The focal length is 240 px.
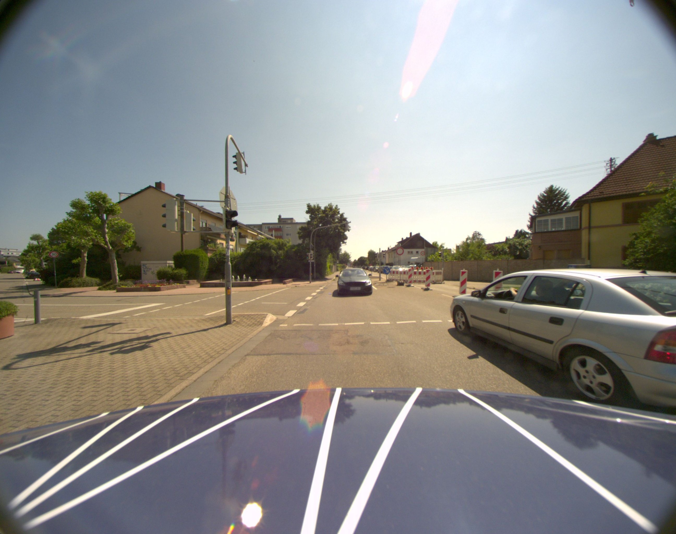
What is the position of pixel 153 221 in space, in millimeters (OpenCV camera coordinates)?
(-24031, -6186, 30664)

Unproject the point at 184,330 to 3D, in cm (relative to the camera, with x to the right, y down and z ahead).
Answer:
(-432, 170, 664)

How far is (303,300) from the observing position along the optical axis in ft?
40.3

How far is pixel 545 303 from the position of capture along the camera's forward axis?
313 centimetres

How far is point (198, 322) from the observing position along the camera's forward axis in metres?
7.72

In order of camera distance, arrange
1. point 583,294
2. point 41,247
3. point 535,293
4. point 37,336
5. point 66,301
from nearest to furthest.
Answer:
point 583,294 → point 535,293 → point 37,336 → point 66,301 → point 41,247

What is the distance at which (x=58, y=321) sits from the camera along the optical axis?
8170 mm

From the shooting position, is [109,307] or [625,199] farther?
[625,199]

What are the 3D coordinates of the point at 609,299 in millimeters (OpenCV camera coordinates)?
(2781, 308, 2444)

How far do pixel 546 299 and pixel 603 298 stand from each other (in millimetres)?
798

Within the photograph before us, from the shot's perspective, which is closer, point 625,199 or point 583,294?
point 583,294

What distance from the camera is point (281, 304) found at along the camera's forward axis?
431 inches

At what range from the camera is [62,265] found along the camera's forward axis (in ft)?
93.0

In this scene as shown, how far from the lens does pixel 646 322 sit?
2.07 m

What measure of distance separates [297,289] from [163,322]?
35.2ft

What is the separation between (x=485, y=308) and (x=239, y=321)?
629cm

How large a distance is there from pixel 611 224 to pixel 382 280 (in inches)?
708

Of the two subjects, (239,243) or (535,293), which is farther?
(239,243)

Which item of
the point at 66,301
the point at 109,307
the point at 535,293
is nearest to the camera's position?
the point at 535,293

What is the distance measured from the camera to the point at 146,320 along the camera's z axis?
8.24 meters

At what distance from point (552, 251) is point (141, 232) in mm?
45260

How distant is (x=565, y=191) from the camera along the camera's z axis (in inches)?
1651

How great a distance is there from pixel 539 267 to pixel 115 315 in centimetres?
2786
